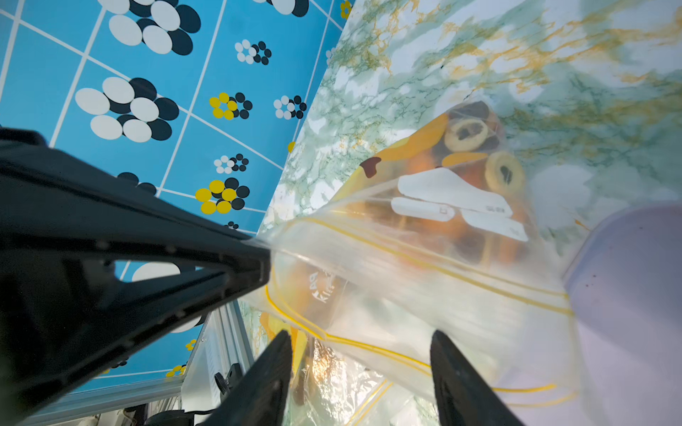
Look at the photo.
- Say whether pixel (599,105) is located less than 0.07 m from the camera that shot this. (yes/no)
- no
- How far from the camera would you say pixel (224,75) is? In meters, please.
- Estimated at 0.435 m.
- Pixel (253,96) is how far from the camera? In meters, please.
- Somewhere near 0.473 m.
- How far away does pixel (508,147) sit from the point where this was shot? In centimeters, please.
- 19.1 cm or so.
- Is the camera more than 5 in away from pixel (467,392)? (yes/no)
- no
